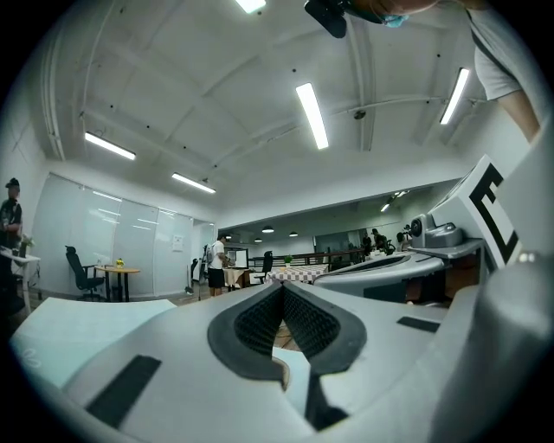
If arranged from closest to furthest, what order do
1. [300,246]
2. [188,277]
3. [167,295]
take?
[167,295], [188,277], [300,246]

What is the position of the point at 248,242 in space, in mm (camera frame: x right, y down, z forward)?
(-1253, 969, 5443)

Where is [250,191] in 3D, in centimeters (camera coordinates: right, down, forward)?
(-90.4, -92.9, 416.0)

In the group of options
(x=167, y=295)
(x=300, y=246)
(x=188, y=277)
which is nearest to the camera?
(x=167, y=295)

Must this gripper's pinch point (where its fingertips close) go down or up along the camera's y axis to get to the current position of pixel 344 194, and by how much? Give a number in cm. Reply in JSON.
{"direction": "up", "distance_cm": 65.2}

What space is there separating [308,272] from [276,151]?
291.2cm

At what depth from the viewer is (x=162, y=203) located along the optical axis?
9.548 feet

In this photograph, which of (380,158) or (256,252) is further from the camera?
(256,252)

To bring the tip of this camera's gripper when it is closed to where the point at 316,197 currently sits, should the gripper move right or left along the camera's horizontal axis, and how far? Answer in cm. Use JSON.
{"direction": "right", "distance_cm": 92.8}

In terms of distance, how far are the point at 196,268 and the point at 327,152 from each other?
233.07 inches

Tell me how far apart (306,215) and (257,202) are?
201.3 centimetres

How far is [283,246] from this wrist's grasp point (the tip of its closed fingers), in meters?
4.989

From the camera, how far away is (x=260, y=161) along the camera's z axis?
349.2cm

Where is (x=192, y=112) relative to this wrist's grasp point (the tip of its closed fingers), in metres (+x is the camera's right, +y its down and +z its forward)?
(-1.652, -2.132, 1.698)

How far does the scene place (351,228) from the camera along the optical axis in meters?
4.554

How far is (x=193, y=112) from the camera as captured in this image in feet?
5.953

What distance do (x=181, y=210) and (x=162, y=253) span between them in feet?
4.478

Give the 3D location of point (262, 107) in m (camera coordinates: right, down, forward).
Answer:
(-0.289, -2.093, 1.981)

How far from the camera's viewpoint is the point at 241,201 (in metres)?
4.279

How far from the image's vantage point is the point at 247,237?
5497 millimetres

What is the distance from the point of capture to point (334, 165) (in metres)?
3.012

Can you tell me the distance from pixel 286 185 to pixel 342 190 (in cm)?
147.2

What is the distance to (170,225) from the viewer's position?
3043 millimetres

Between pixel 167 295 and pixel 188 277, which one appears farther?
pixel 188 277

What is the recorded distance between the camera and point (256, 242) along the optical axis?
5.395m

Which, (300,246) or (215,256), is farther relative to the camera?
(300,246)

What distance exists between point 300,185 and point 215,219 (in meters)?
3.313
